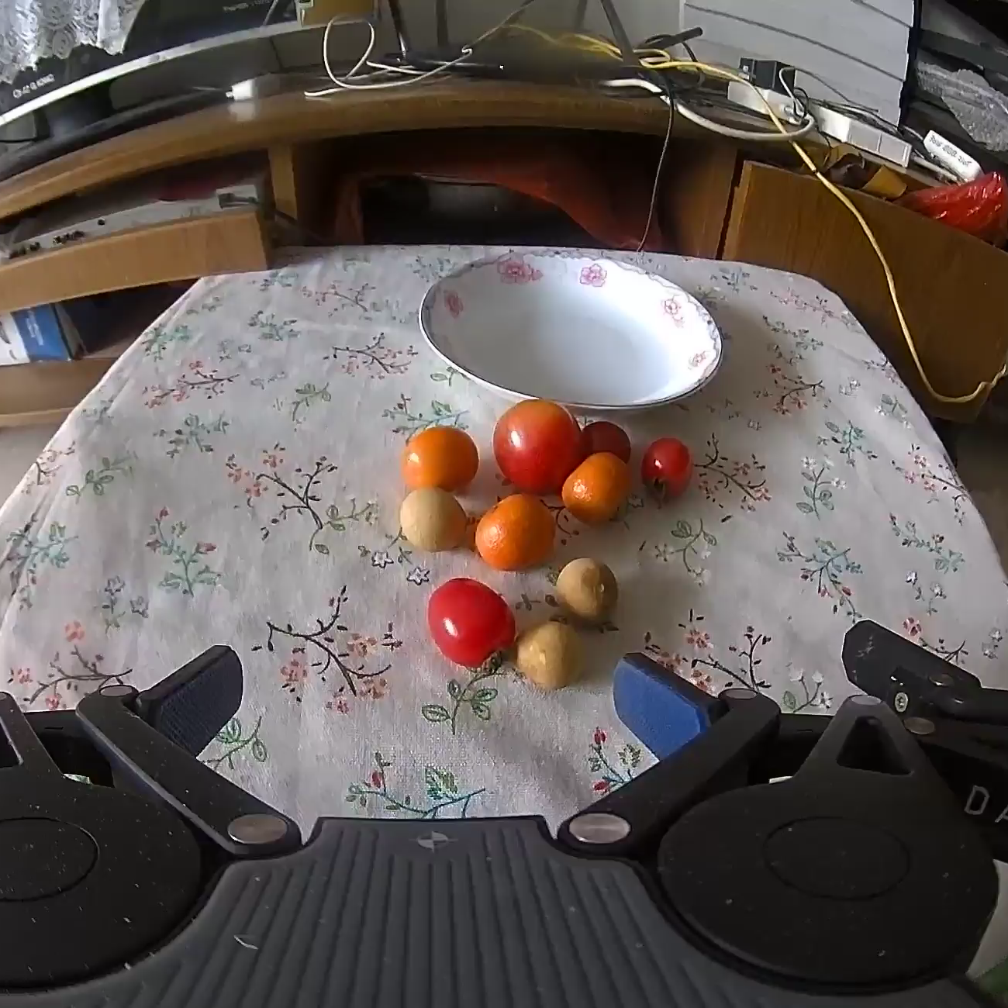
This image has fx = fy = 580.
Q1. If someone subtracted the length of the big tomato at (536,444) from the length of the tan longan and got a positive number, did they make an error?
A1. yes

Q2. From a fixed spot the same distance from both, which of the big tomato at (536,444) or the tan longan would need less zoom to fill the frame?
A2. the big tomato

